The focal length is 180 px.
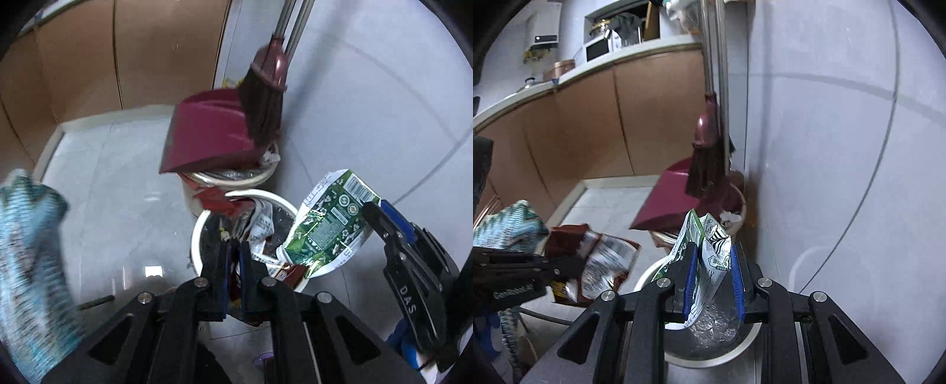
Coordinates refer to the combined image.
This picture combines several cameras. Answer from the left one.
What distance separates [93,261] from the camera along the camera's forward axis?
445 millimetres

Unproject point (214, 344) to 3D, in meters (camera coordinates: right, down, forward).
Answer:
(-0.060, 0.436, 0.411)

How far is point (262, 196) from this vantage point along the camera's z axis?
38.6 centimetres

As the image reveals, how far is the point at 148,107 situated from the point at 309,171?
78.9 centimetres

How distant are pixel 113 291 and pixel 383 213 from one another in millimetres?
654

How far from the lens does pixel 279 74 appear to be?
0.757 feet

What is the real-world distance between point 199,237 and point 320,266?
0.688 feet

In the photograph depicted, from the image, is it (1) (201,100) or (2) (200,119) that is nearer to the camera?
(2) (200,119)

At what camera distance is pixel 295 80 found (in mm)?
384

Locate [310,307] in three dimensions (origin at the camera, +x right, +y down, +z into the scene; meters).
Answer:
(0.033, 0.047, 0.063)

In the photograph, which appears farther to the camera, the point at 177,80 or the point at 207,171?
the point at 177,80

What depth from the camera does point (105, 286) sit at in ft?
1.38

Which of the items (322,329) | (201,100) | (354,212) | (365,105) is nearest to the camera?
(322,329)

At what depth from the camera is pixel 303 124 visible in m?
0.39

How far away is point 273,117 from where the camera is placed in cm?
26.6

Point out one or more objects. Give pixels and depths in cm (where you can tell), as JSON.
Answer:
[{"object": "dark red wrapper", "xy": [218, 204]}, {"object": "white bin", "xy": [195, 237], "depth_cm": 30.7}, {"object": "broom", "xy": [266, 97], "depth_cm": 26.2}, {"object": "maroon dustpan", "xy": [207, 133], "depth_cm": 39.0}]

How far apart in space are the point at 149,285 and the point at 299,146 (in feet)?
1.90

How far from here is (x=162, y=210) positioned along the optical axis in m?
0.60
